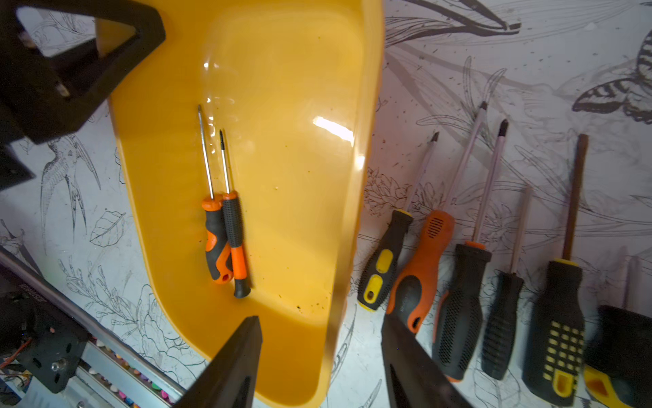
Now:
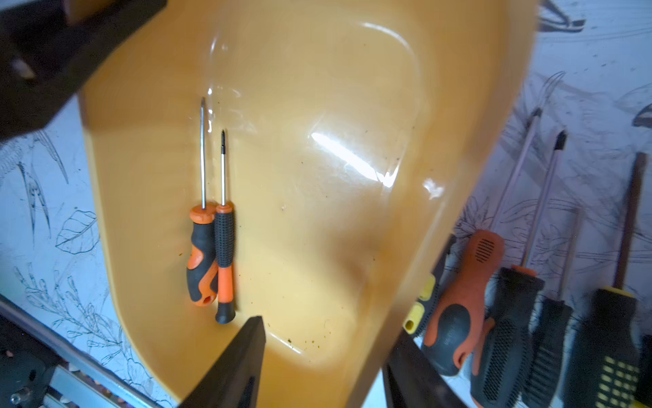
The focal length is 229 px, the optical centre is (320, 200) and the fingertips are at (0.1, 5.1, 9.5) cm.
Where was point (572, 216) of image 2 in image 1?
[521, 196]
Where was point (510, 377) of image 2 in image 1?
[460, 340]
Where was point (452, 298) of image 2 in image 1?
[407, 271]
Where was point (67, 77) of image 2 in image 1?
[92, 94]
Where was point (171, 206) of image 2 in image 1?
[187, 199]
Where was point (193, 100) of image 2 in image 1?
[195, 109]
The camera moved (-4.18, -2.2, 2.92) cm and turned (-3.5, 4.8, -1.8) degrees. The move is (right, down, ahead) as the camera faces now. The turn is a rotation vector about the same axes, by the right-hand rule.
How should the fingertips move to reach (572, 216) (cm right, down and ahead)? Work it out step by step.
In image 1: (521, 196)
Lens distortion: small
Without the rotation = (521, 196) rotated by (3.5, -4.8, 1.8) degrees = (490, 188)
Shift in x = 490 − 572 = -82 px
Pixels from centre = 490 − 320 = 170 px
Depth = (focal length × move right − pixels from centre × move ahead) / shift = (229 × (-4.18) − 170 × 2.92) / (-82) = (-957.22 − 496.4) / (-82) = -1453.62 / (-82) = 17.7 cm
Right of the camera = (x − centre x) × depth / focal length = (572 − 320) × 17.7 / 229 = 19.5 cm
Down from the camera = (y − centre y) × depth / focal length = (216 − 200) × 17.7 / 229 = 1.2 cm
Offset = (right, down, depth) − fingertips = (19.5, 1.2, 17.7) − (0.1, 5.1, 9.5) = (19.4, -3.9, 8.2) cm
If I closed now, would that point be between the fingertips? no
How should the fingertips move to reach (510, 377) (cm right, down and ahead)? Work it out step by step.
In image 1: (460, 340)
Lens distortion: small
Without the rotation = (460, 340) rotated by (3.5, -4.8, 1.8) degrees = (427, 320)
Shift in x = 427 − 510 = -83 px
Pixels from centre = 427 − 320 = 107 px
Depth = (focal length × move right − pixels from centre × move ahead) / shift = (229 × (-4.18) − 107 × 2.92) / (-83) = (-957.22 − 312.44) / (-83) = -1269.66 / (-83) = 15.3 cm
Right of the camera ≈ 12.7 cm
Down from the camera ≈ 11.1 cm
Offset = (right, down, depth) − fingertips = (12.7, 11.1, 15.3) − (0.1, 5.1, 9.5) = (12.6, 6.0, 5.8) cm
If I closed now, would that point be between the fingertips? no
